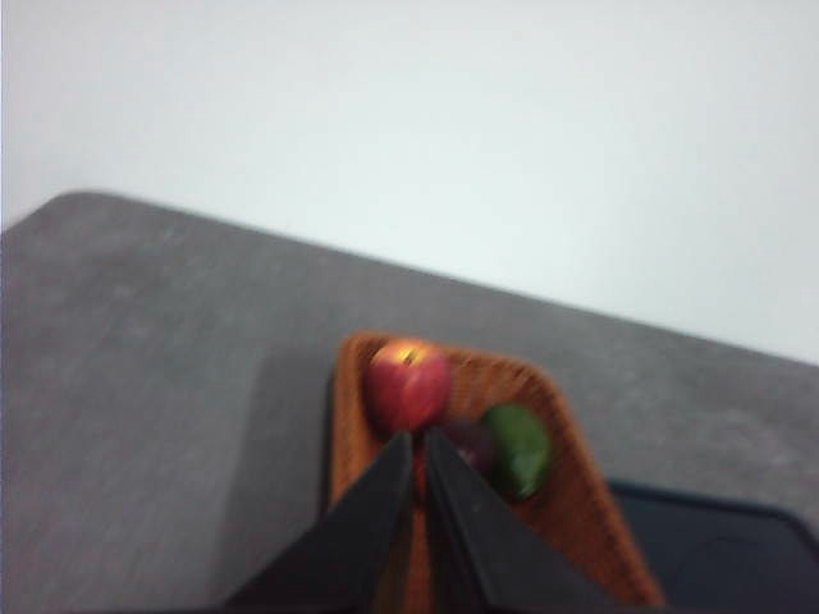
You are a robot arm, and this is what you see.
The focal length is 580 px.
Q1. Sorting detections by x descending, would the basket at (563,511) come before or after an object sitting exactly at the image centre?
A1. before

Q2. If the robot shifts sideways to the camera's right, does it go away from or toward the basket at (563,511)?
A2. toward

